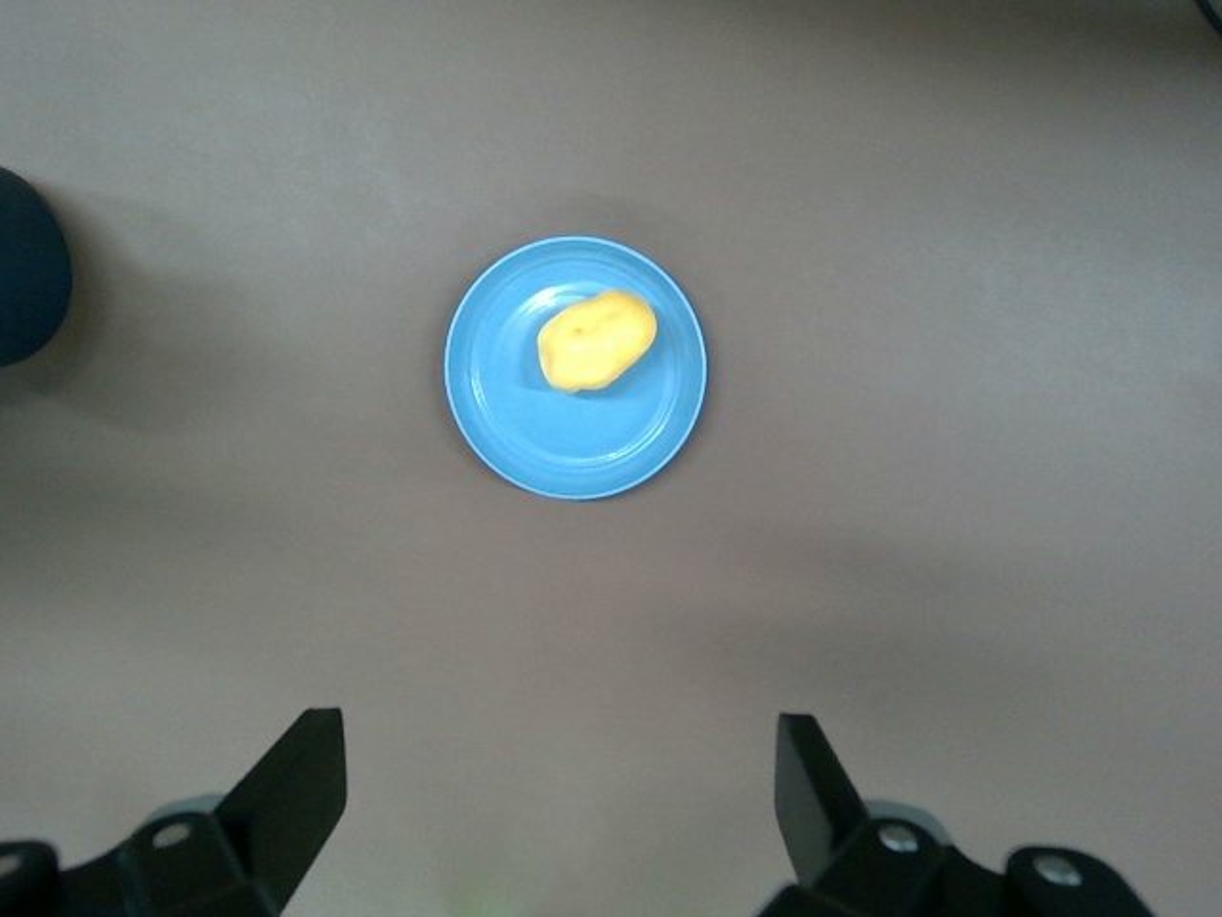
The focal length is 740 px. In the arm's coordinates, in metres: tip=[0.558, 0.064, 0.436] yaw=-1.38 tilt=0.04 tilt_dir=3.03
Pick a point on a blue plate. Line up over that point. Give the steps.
Blue plate: at (499, 436)
Where the gripper would land: (603, 453)
Error right in the picture ≈ -0.081 m
Error up in the picture ≈ 0.016 m
Picture right, in the arm's axes = (cos(yaw), sin(yaw)) = (cos(-1.38), sin(-1.38)) = (0.190, -0.982)
Picture up, in the arm's axes = (-sin(yaw), cos(yaw)) = (0.982, 0.190)
Move = error right · picture right + error up · picture up = -0.081 · (0.190, -0.982) + 0.016 · (0.982, 0.190) = (0.000, 0.083) m
New position = tip + move = (0.558, 0.064) + (0.000, 0.083) = (0.558, 0.147) m
Length of the move = √(0.000² + 0.083²) = 0.083 m
Lined up before moving (within 0.02 m)? 0.083 ≥ 0.02, so no
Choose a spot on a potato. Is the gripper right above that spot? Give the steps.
Potato: at (596, 342)
Where the gripper would land: (603, 453)
Error right in the picture ≈ -0.003 m
Error up in the picture ≈ 0.087 m
Picture right, in the arm's axes = (cos(yaw), sin(yaw)) = (cos(-1.38), sin(-1.38)) = (0.190, -0.982)
Picture up, in the arm's axes = (-sin(yaw), cos(yaw)) = (0.982, 0.190)
Move = error right · picture right + error up · picture up = -0.003 · (0.190, -0.982) + 0.087 · (0.982, 0.190) = (0.085, 0.019) m
New position = tip + move = (0.558, 0.064) + (0.085, 0.019) = (0.643, 0.083) m
Length of the move = √(0.085² + 0.019²) = 0.087 m
Lined up (within 0.02 m)? 0.087 ≥ 0.02, so no
